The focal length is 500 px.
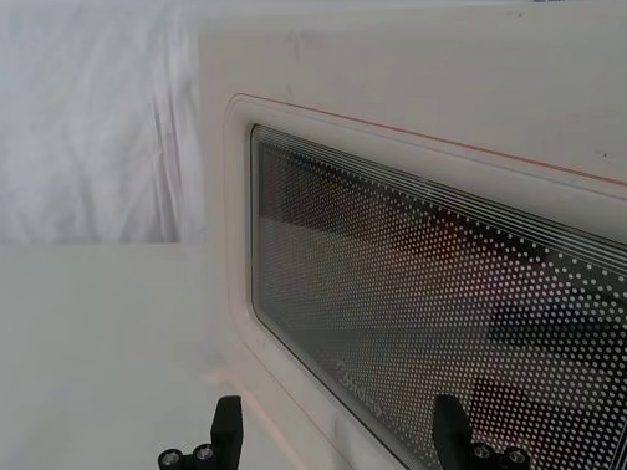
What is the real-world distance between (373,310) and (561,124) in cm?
11.7

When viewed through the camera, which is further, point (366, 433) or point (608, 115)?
point (366, 433)

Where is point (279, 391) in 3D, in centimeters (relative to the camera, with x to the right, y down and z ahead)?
(-2.2, 10.0, 31.4)

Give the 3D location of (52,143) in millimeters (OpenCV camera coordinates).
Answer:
(-340, -119, 638)

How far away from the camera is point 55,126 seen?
63.0 centimetres

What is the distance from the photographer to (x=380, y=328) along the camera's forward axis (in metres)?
0.222

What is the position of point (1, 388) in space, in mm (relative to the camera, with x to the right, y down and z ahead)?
(-236, 117, 366)

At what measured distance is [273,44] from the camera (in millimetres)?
241

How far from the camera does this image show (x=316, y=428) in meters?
0.281

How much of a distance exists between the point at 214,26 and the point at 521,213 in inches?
8.47

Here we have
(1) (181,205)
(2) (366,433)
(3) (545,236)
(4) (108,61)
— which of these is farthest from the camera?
(1) (181,205)

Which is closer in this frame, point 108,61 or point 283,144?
point 283,144

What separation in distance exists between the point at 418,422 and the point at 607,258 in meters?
0.112

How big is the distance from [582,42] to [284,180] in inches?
6.40

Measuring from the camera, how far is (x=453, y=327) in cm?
18.5

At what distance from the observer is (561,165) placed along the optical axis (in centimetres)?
13.6

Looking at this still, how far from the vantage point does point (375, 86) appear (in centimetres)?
19.0

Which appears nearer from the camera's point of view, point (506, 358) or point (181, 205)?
point (506, 358)

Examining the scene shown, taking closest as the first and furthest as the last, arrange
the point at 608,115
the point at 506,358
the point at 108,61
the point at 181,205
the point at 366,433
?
the point at 608,115 < the point at 506,358 < the point at 366,433 < the point at 108,61 < the point at 181,205

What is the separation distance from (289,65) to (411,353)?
14.2 cm

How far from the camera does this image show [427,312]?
195 millimetres

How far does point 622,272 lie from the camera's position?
0.131 m

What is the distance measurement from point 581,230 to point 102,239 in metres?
0.660
